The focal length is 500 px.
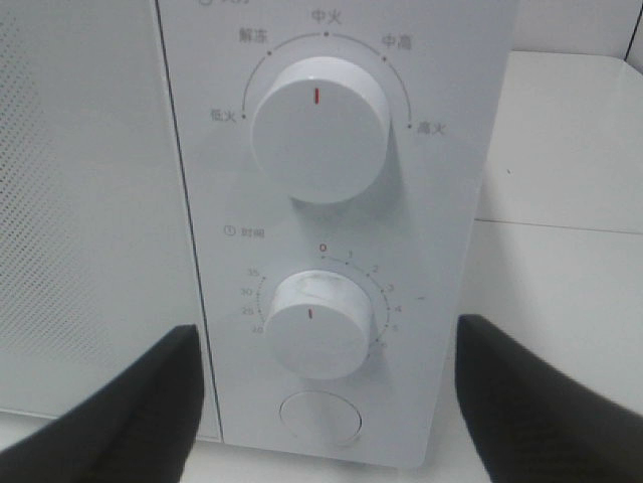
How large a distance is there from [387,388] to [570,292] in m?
0.226

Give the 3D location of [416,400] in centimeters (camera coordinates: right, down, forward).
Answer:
(3.7, 7.0, 20.0)

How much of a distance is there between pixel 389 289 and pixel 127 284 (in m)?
0.097

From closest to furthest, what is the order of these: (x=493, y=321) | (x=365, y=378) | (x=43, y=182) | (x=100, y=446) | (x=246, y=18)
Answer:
(x=100, y=446) < (x=246, y=18) < (x=43, y=182) < (x=365, y=378) < (x=493, y=321)

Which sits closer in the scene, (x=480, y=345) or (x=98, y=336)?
(x=480, y=345)

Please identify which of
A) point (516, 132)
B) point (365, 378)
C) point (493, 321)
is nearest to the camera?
point (365, 378)

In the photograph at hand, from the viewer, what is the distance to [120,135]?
6.09 inches

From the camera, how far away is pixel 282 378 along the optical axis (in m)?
0.203

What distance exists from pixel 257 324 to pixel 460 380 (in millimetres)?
94

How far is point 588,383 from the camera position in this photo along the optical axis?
0.968 ft

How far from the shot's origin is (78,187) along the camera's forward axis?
167mm

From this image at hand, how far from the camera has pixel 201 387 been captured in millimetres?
111

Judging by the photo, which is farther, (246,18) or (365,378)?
(365,378)

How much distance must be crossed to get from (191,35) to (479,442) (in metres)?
0.120

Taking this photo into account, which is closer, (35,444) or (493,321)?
(35,444)

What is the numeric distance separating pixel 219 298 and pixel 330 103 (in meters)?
0.093

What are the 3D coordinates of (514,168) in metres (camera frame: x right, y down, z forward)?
(0.203, -0.058, 0.531)

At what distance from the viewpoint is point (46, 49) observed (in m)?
0.143

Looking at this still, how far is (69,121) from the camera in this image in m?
0.155

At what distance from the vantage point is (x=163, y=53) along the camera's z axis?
139 millimetres

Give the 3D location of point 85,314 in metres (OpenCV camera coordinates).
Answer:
(-0.093, 0.036, 0.200)

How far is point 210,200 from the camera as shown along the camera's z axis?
16.2 cm

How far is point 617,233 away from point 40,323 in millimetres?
431
